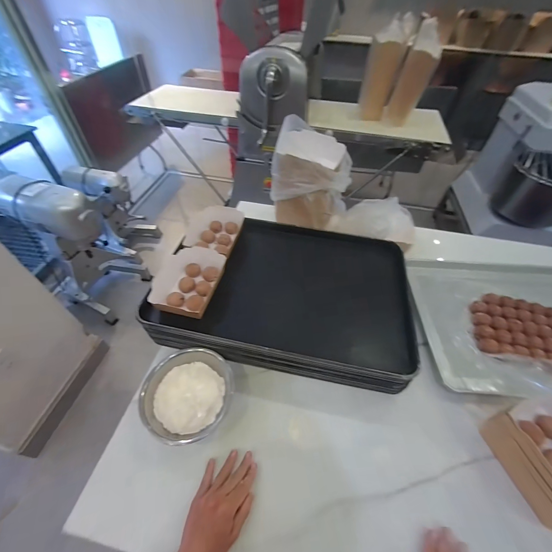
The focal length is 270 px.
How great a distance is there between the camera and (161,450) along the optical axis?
570 millimetres

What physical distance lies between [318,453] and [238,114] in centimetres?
160.9

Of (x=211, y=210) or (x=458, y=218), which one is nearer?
(x=211, y=210)

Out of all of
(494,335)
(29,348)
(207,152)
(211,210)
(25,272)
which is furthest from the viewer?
(207,152)

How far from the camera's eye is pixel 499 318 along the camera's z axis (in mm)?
693

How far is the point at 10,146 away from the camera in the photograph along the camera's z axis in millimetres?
1848

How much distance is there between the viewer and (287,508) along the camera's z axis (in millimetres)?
493

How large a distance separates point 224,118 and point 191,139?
0.451 m

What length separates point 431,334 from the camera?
0.664 m

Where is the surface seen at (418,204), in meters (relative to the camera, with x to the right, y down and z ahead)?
(1.326, -0.662, 2.506)

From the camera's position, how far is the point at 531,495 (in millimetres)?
458

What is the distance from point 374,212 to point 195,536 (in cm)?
79.7

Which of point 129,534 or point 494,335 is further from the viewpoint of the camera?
point 494,335

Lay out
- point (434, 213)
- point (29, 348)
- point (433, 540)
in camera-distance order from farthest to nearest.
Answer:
point (434, 213)
point (29, 348)
point (433, 540)

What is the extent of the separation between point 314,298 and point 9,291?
128.1 cm

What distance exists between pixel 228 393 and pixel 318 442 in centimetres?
21.0

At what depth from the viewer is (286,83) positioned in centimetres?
136.6

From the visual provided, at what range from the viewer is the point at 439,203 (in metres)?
2.377

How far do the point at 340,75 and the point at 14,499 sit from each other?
2961mm

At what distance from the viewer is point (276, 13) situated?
5.319 feet

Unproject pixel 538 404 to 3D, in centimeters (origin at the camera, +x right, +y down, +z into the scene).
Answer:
(50.3, 24.6, 51.5)

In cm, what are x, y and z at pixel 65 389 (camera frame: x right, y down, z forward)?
(-105.5, 56.9, 134.9)

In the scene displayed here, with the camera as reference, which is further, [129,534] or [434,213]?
[434,213]
